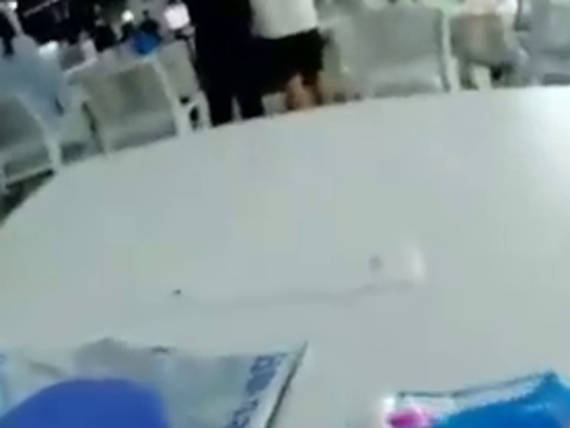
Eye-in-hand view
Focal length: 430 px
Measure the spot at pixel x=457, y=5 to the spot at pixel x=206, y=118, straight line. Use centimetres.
I get 188.1 cm.
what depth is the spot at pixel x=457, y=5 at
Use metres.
Looks like 2.602 m.
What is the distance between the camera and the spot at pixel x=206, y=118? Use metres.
2.371 m from the camera.
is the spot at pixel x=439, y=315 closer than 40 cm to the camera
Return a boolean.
True
